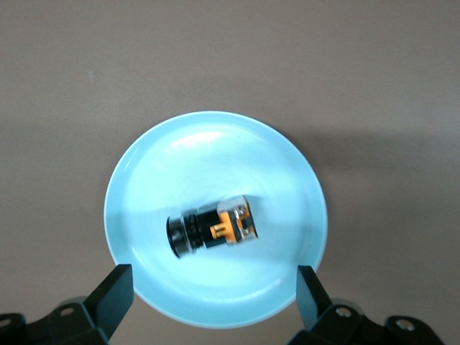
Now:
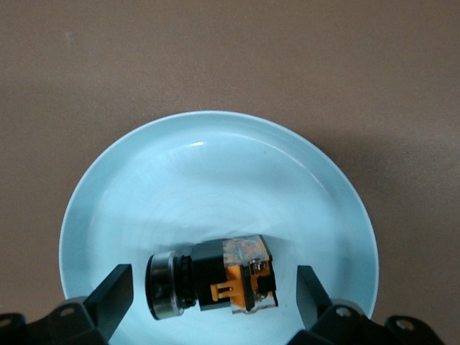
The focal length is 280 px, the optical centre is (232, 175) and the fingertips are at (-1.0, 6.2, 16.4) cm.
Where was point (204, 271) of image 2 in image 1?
[205, 220]
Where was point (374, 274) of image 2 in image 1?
[323, 211]
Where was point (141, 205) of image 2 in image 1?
[157, 185]
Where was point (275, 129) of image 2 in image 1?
[242, 119]
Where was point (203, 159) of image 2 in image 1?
[196, 147]
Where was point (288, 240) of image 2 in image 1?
[263, 196]
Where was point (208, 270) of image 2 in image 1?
[207, 219]
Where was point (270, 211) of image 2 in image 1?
[249, 178]
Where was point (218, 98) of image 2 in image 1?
[200, 103]
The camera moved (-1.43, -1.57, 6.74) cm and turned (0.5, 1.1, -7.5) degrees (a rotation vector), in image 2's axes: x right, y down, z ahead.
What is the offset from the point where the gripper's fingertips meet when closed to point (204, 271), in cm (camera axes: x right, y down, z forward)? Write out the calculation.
Match in image 1: (205, 220)
Lens distortion: small
Without the rotation = (205, 220) rotated by (-0.5, -1.1, 7.5) degrees = (194, 218)
Shift in y = 218 − 271 = -53 px
Pixels from centre = 218 − 175 = 43 px
Depth = (focal length × move down − pixels from centre × move ahead) / shift = (280 × (-1.57) − 43 × 6.74) / (-53) = (-439.6 − 289.82) / (-53) = -729.42 / (-53) = 13.8 cm
Right of the camera = (x − centre x) × depth / focal length = (204 − 232) × 13.8 / 280 = -1.4 cm
Down from the camera = (y − centre y) × depth / focal length = (271 − 175) × 13.8 / 280 = 4.7 cm
From the fingertips = (right, down, depth) − fingertips = (-1.4, 4.7, 13.8) − (-1.0, 6.2, 16.4) = (-0.4, -1.5, -2.6) cm
Between the fingers? maybe
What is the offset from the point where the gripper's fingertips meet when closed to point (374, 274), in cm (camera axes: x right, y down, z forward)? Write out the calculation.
Match in image 1: (323, 211)
Lens distortion: small
Without the rotation = (323, 211) rotated by (-0.5, -1.1, 7.5) degrees = (312, 224)
Shift in x = 312 − 374 = -62 px
Pixels from centre = 312 − 232 = 80 px
Depth = (focal length × move right − pixels from centre × move ahead) / shift = (280 × (-1.43) − 80 × 6.74) / (-62) = (-400.4 − 539.2) / (-62) = -939.6 / (-62) = 15.2 cm
Right of the camera = (x − centre x) × depth / focal length = (374 − 232) × 15.2 / 280 = 7.7 cm
Down from the camera = (y − centre y) × depth / focal length = (274 − 175) × 15.2 / 280 = 5.4 cm
From the fingertips = (right, down, depth) − fingertips = (7.7, 5.4, 15.2) − (-1.0, 6.2, 16.4) = (8.7, -0.8, -1.2) cm
Between the fingers? no
